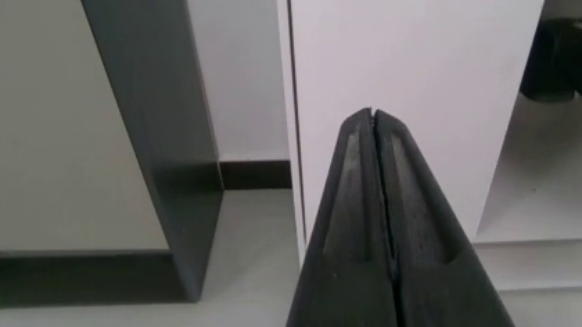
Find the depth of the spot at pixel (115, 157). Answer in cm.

The spot at pixel (115, 157) has a depth from the camera of 52.8 centimeters.

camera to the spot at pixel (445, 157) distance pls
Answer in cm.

The estimated depth of the spot at pixel (445, 157) from the camera is 51.6 centimeters.

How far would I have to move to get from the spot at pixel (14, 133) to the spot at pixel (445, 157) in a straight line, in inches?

The straight-line distance between the spot at pixel (14, 133) and the spot at pixel (445, 157) is 18.6 inches.

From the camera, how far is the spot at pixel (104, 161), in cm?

Along the camera's viewing axis, the spot at pixel (104, 161) is 53.3 centimeters out.

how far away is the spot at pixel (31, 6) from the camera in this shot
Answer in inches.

The distance from the camera to the spot at pixel (31, 6) is 16.4 inches.

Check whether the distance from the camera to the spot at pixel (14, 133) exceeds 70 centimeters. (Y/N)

N

